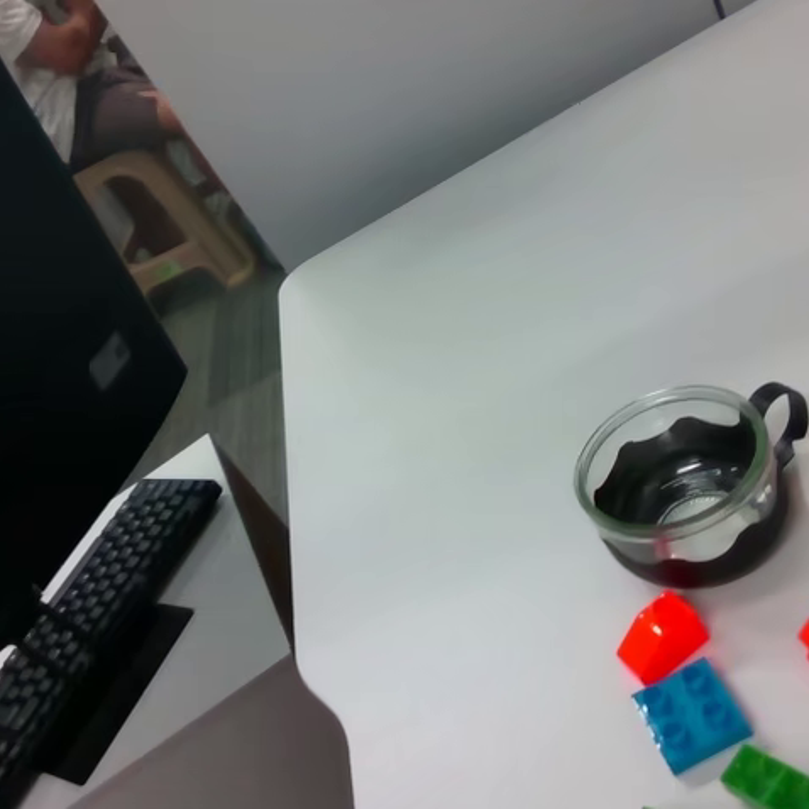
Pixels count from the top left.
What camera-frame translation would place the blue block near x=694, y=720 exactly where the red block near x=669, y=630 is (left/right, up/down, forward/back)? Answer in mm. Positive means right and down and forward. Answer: [-2, -26, 23]
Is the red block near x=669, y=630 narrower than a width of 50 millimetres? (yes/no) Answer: yes
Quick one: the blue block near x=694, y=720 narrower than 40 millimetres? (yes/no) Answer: yes
